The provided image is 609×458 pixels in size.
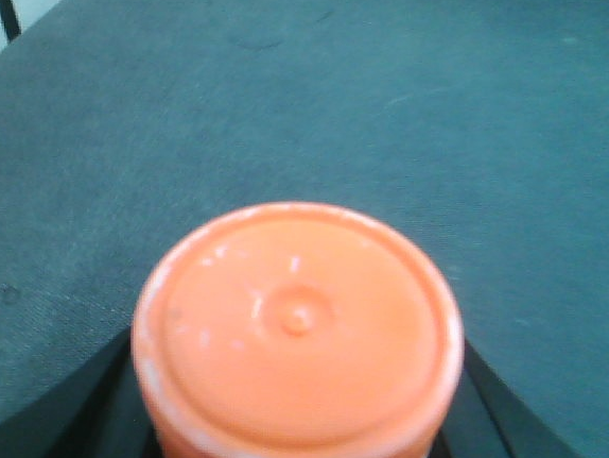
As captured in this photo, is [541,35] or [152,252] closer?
[152,252]

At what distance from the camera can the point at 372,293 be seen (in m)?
0.082

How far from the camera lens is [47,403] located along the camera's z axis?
0.078 meters

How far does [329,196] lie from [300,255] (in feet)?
0.821

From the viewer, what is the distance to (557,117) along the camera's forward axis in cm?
40.1

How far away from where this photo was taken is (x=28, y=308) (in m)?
0.261

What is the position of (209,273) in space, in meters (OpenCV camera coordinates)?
(-0.015, 0.007, 0.083)

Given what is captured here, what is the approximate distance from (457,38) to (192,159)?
10.82 inches

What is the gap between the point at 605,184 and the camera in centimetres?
35.6

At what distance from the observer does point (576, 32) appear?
486 millimetres

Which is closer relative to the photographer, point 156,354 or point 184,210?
point 156,354

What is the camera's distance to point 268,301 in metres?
0.080

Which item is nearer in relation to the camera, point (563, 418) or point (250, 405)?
point (250, 405)

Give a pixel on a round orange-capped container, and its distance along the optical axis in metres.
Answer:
[297, 328], 0.077 metres

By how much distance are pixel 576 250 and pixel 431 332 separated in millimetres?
275

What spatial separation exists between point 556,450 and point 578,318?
234 millimetres

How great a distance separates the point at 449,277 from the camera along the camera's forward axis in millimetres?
295

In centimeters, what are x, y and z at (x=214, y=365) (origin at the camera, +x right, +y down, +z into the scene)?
(-1.2, 1.9, 7.3)
